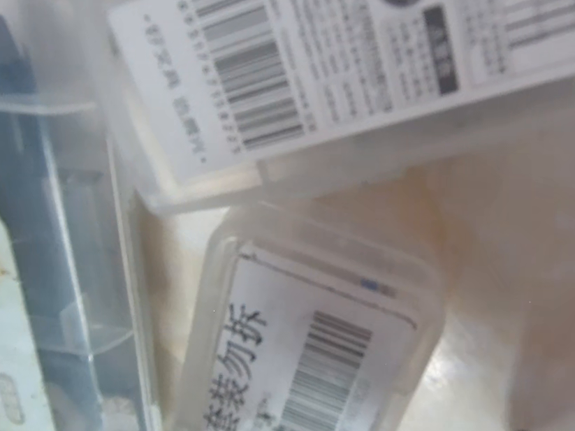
1. Roughly how far is the spot at x=293, y=323 from the spot at x=392, y=176 in the actual scene? Use a full sentence.
The estimated distance from the spot at x=392, y=176 to the spot at x=293, y=323 is 3.1 centimetres.
2. What depth would a depth sensor at the camera report for the spot at x=422, y=258? Use a full sentence.
The spot at x=422, y=258 lies at roughly 8.8 centimetres from the camera.
3. Is the separation between the spot at x=35, y=407 and the camera under 30 centimetres?
Yep
4. I'd like the distance from the camera to the spot at x=293, y=323. Use a full sentence.
The distance between the camera and the spot at x=293, y=323 comes out to 8.9 centimetres.
5. What's the distance to the spot at x=337, y=212 from the camera position? Use a full sentence.
The photo places the spot at x=337, y=212 at a depth of 8.9 centimetres.
6. Let me check the distance from the spot at x=192, y=374 to the spot at x=35, y=407. Use a full sentence.
The spot at x=35, y=407 lies at a distance from the spot at x=192, y=374 of about 3.5 centimetres.
7. How far are the spot at x=422, y=258 and the spot at x=33, y=118 from each other? Use a full sentence.
In the real scene, the spot at x=422, y=258 and the spot at x=33, y=118 are separated by 7.5 centimetres, point to point.
8. I want to know how far the spot at x=33, y=118 is from the camera. Use a full sentence.
The spot at x=33, y=118 has a depth from the camera of 8.9 centimetres.
